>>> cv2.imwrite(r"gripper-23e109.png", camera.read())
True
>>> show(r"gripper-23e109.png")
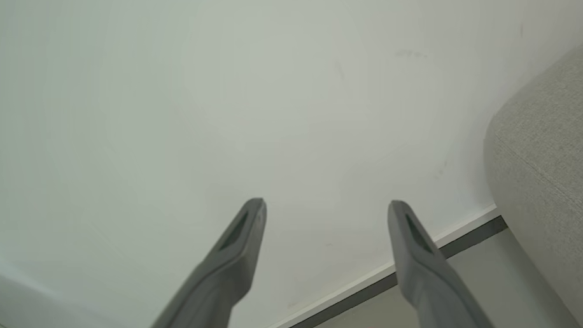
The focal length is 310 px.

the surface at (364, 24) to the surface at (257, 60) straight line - 19 cm
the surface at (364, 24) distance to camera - 50 cm
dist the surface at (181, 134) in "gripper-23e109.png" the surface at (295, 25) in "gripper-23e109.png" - 29 cm
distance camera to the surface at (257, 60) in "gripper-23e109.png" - 55 cm
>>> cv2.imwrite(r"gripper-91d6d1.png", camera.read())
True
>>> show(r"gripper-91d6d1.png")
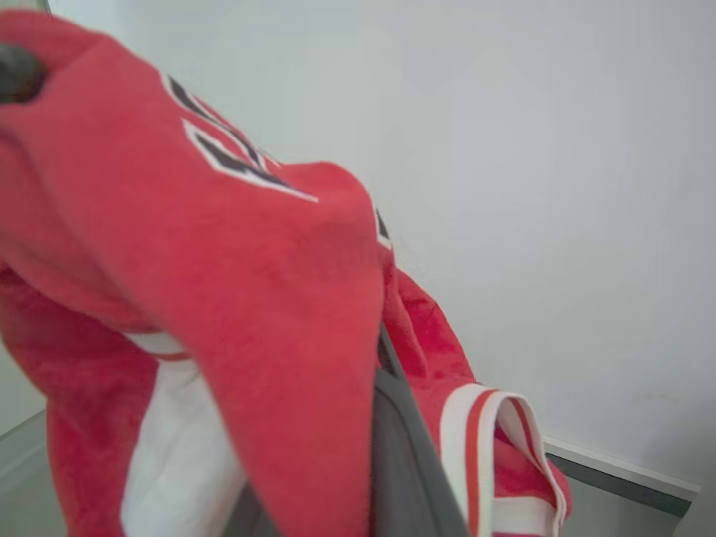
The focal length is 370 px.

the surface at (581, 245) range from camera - 46 cm
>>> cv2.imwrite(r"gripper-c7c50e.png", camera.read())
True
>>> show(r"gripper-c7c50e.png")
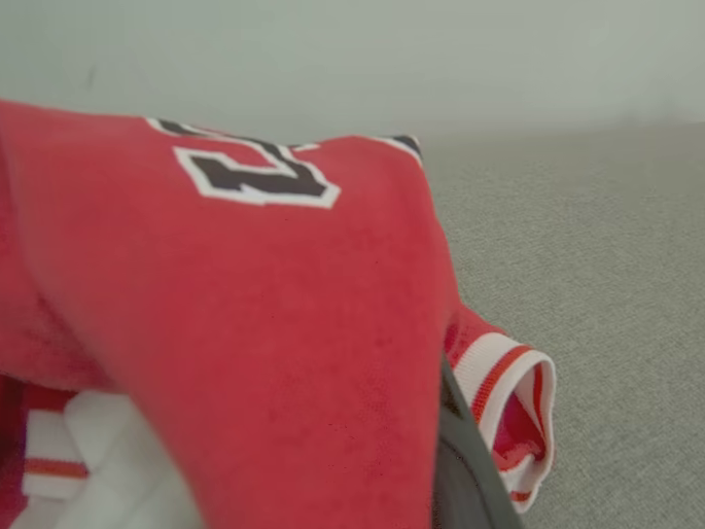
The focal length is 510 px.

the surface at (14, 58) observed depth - 36 cm
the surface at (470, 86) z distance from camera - 53 cm
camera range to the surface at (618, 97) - 63 cm
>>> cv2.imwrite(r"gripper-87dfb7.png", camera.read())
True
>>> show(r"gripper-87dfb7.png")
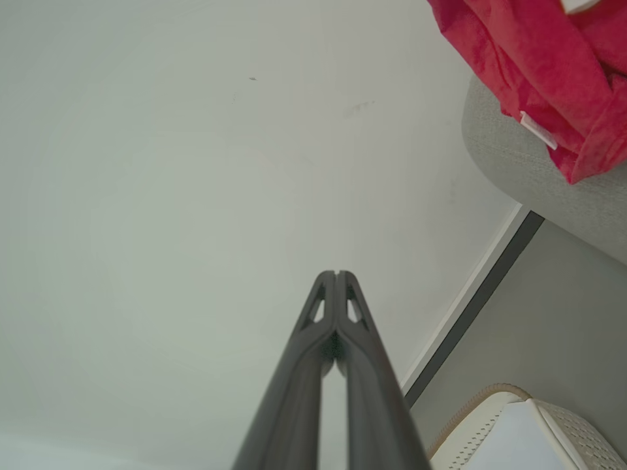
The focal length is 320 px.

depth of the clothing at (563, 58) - 17 cm
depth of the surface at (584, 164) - 17 cm
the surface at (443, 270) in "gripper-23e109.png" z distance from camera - 7 cm
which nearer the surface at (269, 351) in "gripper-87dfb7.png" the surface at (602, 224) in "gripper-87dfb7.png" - the surface at (602, 224) in "gripper-87dfb7.png"
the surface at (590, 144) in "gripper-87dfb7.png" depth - 16 cm
